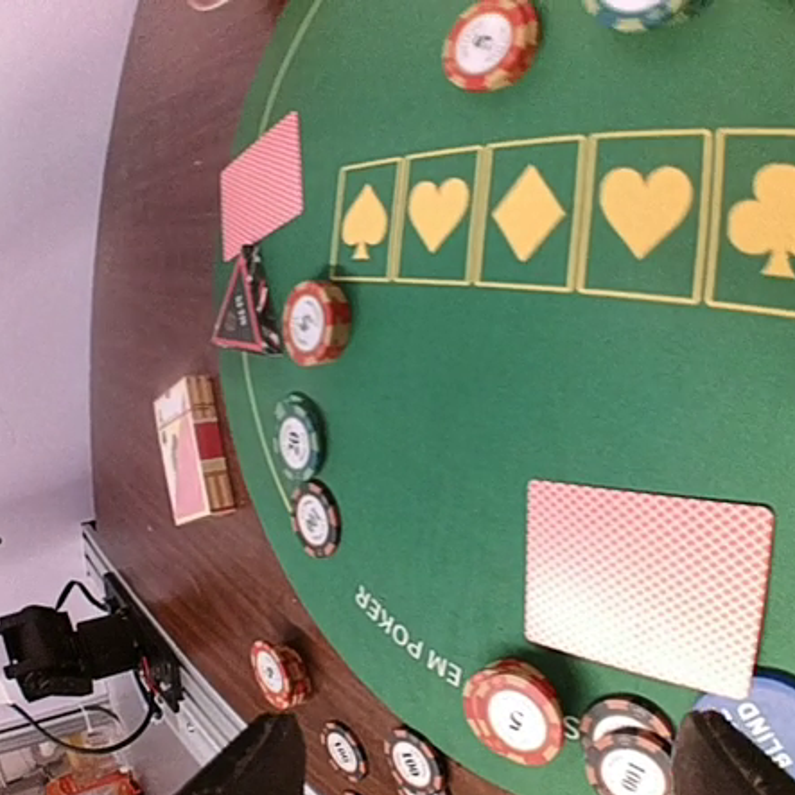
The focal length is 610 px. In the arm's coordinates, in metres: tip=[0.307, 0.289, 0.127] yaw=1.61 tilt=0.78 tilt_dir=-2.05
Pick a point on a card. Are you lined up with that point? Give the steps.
Card: pixel (646, 584)
Where the gripper would land if lowered vertically: (718, 582)
Error right in the picture ≈ -0.025 m
Error up in the picture ≈ -0.004 m
Picture right, in the arm's axes = (cos(yaw), sin(yaw)) = (cos(1.61), sin(1.61)) = (-0.039, 0.999)
Picture up, in the arm's axes = (-sin(yaw), cos(yaw)) = (-0.999, -0.039)
Move = error right * picture right + error up * picture up = -0.025 * (-0.039, 0.999) + (-0.004) * (-0.999, -0.039) = (0.005, -0.025) m
Target = tip + move = (0.307, 0.289) + (0.005, -0.025) = (0.312, 0.264) m
Length of the move = sqrt(0.005^2 + (-0.025)^2) = 0.025 m
Lined up (within 0.02 m)? 0.025 >= 0.02, so no
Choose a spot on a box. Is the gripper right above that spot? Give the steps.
Box: pixel (196, 474)
Where the gripper would land if lowered vertically: (718, 582)
Error right in the picture ≈ -0.316 m
Error up in the picture ≈ 0.011 m
Picture right, in the arm's axes = (cos(yaw), sin(yaw)) = (cos(1.61), sin(1.61)) = (-0.039, 0.999)
Picture up, in the arm's axes = (-sin(yaw), cos(yaw)) = (-0.999, -0.039)
Move = error right * picture right + error up * picture up = -0.316 * (-0.039, 0.999) + 0.011 * (-0.999, -0.039) = (0.001, -0.316) m
Target = tip + move = (0.307, 0.289) + (0.001, -0.316) = (0.308, -0.027) m
Length of the move = sqrt(0.001^2 + (-0.316)^2) = 0.316 m
Lined up (within 0.02 m)? 0.316 >= 0.02, so no
